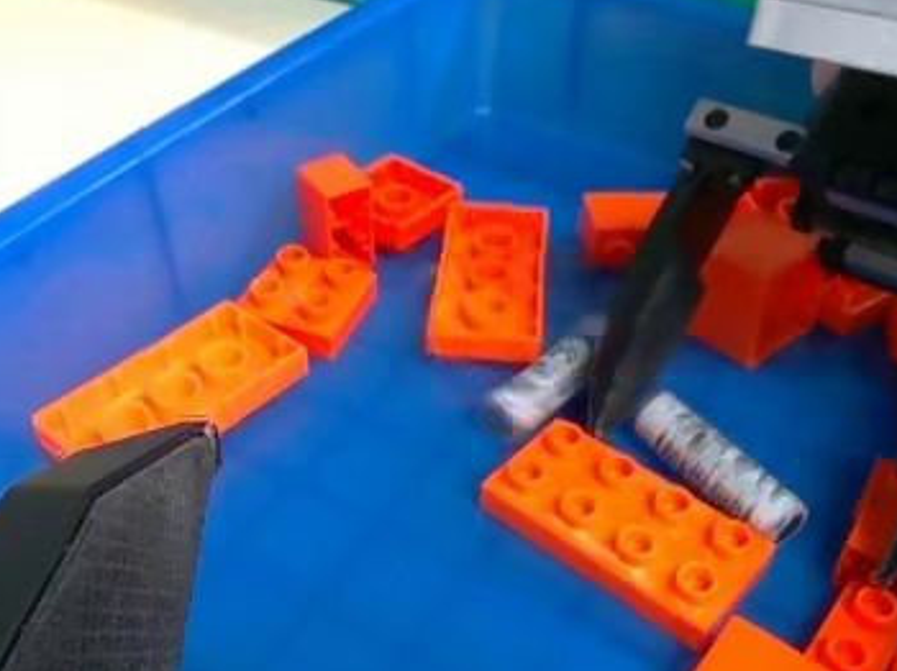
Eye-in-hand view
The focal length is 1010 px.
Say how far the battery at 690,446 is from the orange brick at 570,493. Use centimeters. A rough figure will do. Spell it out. Three centimetres
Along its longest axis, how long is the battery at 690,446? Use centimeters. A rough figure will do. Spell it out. Five centimetres
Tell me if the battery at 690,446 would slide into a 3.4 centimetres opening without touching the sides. Yes
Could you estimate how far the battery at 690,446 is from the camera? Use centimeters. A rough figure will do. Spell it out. Twenty-four centimetres
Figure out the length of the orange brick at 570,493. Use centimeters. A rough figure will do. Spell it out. Six centimetres
